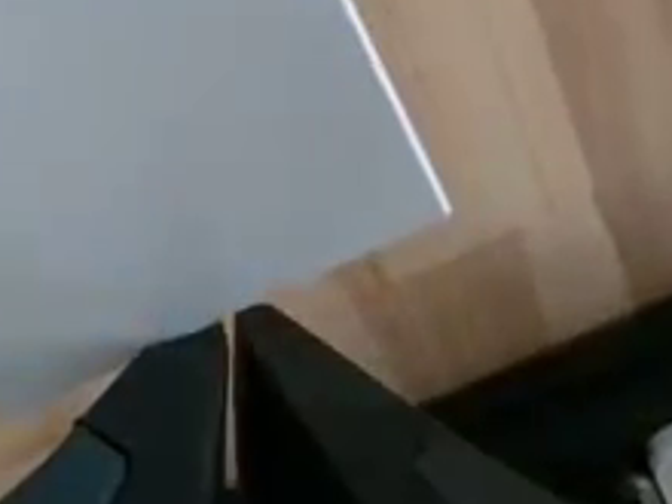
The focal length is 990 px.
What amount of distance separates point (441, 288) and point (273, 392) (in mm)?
96

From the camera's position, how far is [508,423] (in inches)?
7.41

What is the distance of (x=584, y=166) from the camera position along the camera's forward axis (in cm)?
16.8

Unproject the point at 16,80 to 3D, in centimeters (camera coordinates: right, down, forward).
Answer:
(-2.6, -1.4, 7.8)

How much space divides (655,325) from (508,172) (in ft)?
0.153

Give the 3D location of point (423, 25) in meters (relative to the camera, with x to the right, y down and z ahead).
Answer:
(0.012, -0.032, 0.143)

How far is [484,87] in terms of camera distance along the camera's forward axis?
0.152m

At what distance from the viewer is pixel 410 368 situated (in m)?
0.189

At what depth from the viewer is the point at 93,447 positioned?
2.72 inches

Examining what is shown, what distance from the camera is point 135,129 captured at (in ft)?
0.274

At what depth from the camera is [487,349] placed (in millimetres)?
191

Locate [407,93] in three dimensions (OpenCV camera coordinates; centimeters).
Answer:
(1.0, -2.3, 14.9)

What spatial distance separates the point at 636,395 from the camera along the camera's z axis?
0.184 m

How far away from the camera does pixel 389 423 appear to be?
0.078m

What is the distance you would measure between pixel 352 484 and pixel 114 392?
0.022 metres
